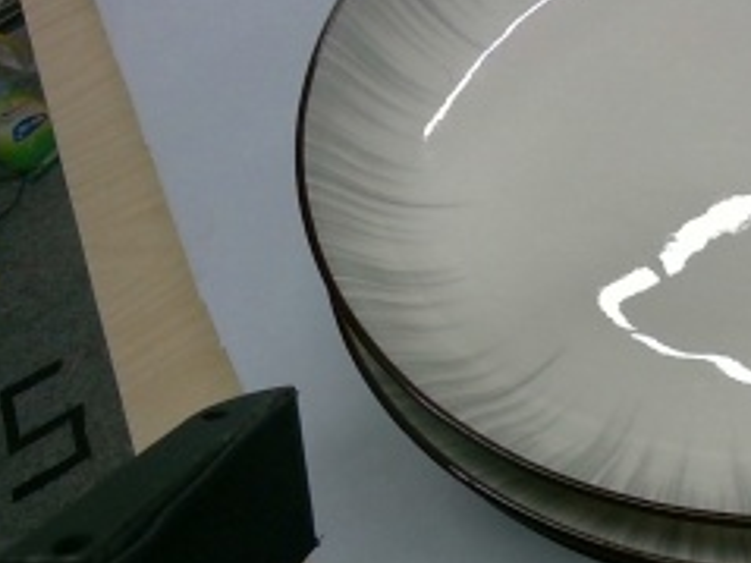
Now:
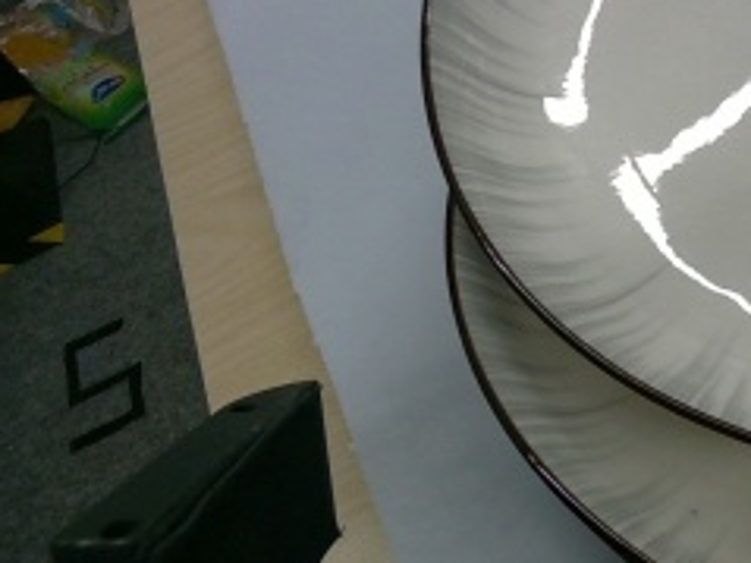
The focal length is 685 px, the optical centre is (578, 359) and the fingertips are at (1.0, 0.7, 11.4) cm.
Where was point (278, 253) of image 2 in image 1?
[185, 269]
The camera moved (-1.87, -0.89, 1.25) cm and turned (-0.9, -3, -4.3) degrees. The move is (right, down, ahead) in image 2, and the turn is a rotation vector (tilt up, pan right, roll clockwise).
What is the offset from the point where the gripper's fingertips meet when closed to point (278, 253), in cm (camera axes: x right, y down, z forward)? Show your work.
Same point in image 1: (185, 269)
Lens distortion: small
Without the rotation = (185, 269) rotated by (0.9, 3, 4.3) degrees = (238, 233)
Disparity in x = 238 − 278 = -40 px
Pixels from centre = 238 − 578 = -340 px
Depth = (focal length × move right − pixels from centre × move ahead) / disparity = (685 × (-1.87) − (-340) × 1.25) / (-40) = (-1280.95 − (-425)) / (-40) = -855.95 / (-40) = 21.4 cm
Right of the camera = (x − centre x) × depth / focal length = (278 − 578) × 21.4 / 685 = -9.4 cm
Down from the camera = (y − centre y) × depth / focal length = (253 − 359) × 21.4 / 685 = -3.3 cm
Offset = (right, down, depth) − fingertips = (-9.4, -3.3, 21.4) − (1.0, 0.7, 11.4) = (-10.4, -4.0, 10.0) cm
Between the fingers? no
